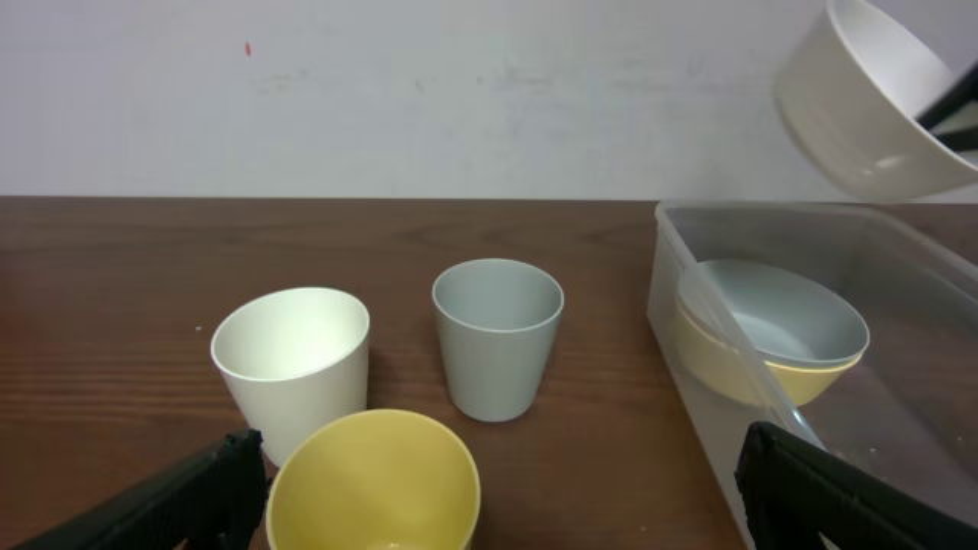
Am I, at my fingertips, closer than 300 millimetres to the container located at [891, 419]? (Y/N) N
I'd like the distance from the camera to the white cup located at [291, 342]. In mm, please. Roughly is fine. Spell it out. two hundred ninety-two millimetres
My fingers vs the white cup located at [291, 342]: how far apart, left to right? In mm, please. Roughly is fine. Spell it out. left one hundred nineteen millimetres
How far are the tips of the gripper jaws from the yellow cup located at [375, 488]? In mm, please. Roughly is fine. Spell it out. one hundred fifty-five millimetres
